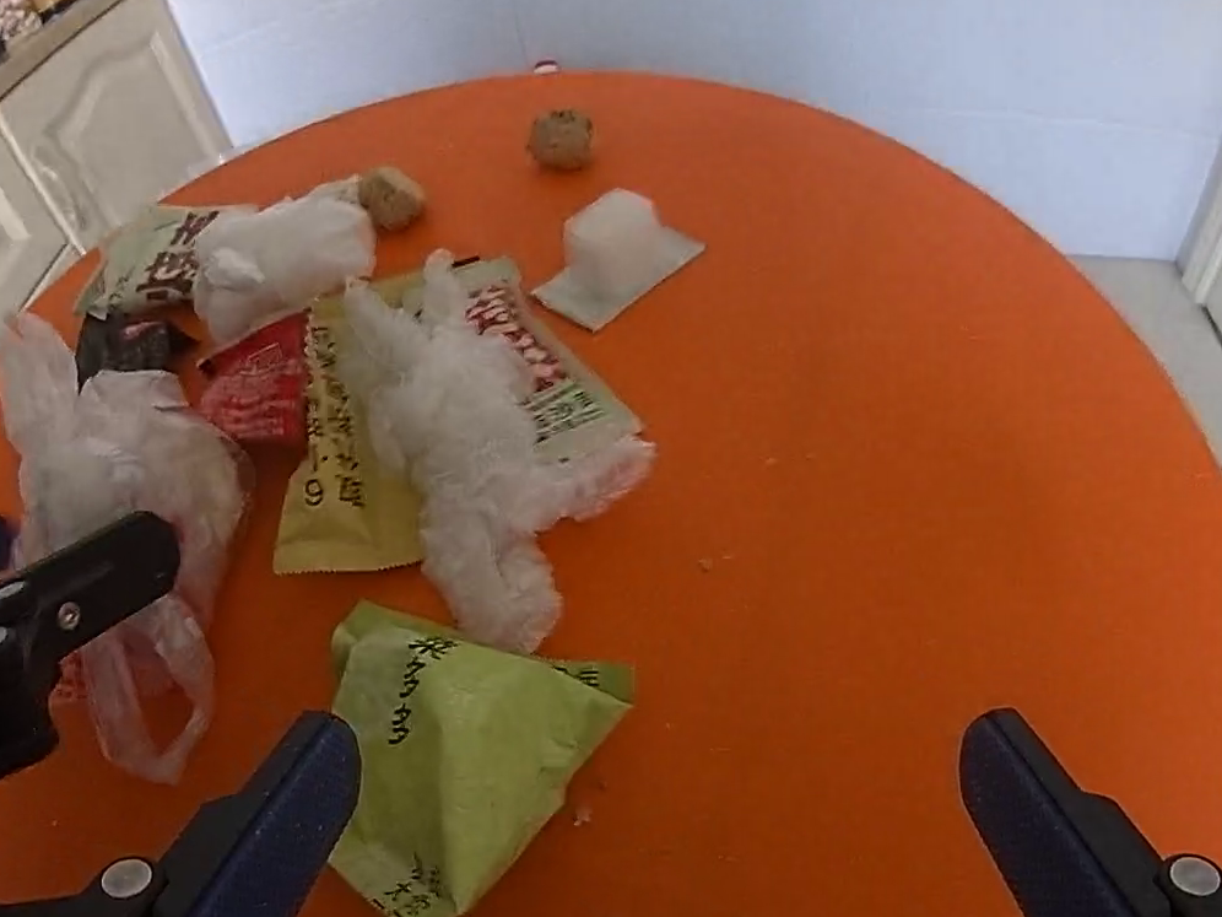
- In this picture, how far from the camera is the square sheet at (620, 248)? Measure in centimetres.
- 20.7 cm.
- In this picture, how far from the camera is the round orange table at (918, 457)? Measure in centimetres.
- 17.1 cm.
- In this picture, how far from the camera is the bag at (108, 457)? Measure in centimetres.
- 14.4 cm.
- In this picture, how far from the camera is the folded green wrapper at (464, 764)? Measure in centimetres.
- 11.9 cm.
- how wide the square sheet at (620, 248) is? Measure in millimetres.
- 43 mm.
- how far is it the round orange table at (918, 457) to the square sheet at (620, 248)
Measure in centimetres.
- 10.1 cm.
